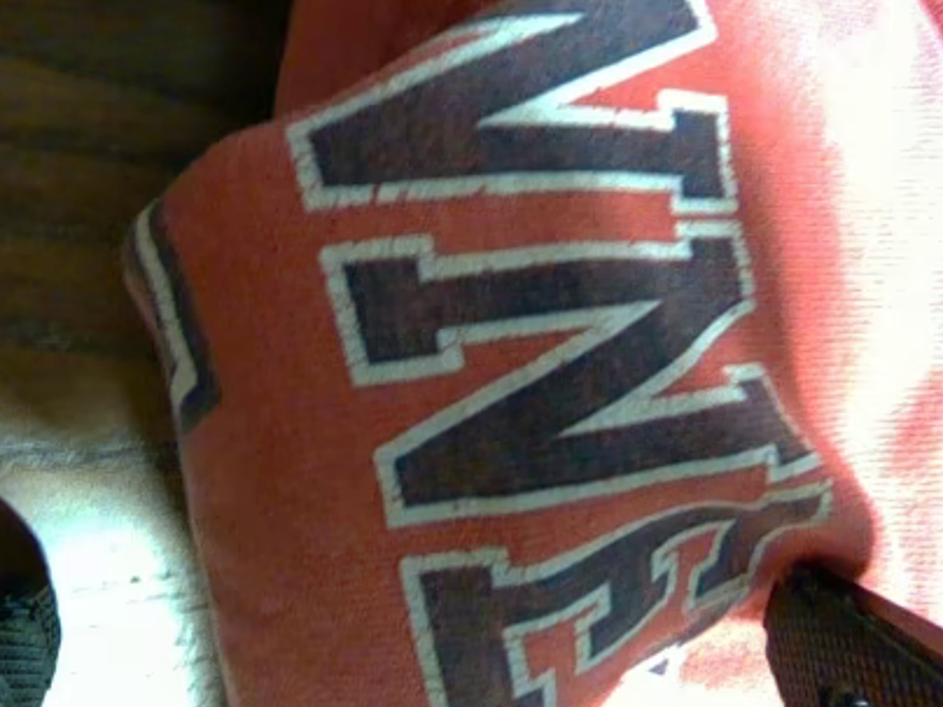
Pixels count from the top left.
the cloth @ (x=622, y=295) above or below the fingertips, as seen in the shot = above
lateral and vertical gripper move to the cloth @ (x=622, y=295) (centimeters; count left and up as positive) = -2.3, 4.2
